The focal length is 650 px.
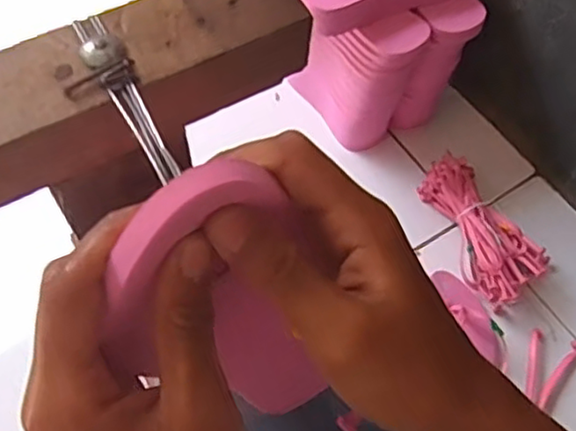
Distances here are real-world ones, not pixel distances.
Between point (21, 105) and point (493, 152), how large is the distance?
760 mm

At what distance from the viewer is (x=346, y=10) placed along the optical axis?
740 mm

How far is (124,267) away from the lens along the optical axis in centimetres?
20.9

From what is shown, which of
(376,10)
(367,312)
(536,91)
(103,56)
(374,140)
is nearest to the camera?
(367,312)

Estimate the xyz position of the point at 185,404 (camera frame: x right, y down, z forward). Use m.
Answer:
(-0.033, 0.061, 0.218)

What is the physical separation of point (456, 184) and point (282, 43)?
0.584 metres

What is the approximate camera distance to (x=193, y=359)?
22.1 centimetres

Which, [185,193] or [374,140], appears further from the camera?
[374,140]

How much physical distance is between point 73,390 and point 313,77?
2.441ft

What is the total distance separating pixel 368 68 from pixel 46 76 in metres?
0.541

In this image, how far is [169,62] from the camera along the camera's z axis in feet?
0.962

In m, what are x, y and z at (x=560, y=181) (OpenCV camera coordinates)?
(0.379, -0.048, 0.883)

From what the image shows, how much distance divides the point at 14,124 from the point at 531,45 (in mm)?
710

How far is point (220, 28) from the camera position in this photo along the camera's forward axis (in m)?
0.306

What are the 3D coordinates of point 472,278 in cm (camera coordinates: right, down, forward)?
(23.6, 8.0, 82.5)

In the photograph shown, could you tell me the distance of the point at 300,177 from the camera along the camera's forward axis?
0.230 meters

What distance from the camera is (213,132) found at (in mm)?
980

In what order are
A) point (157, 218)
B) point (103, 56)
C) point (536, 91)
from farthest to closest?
point (536, 91) → point (103, 56) → point (157, 218)

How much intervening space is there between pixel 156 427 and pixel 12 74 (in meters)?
0.171

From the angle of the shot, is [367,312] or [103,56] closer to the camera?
[367,312]

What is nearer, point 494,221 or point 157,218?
point 157,218

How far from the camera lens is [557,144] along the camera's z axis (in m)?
0.856

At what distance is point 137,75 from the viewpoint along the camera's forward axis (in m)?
0.290
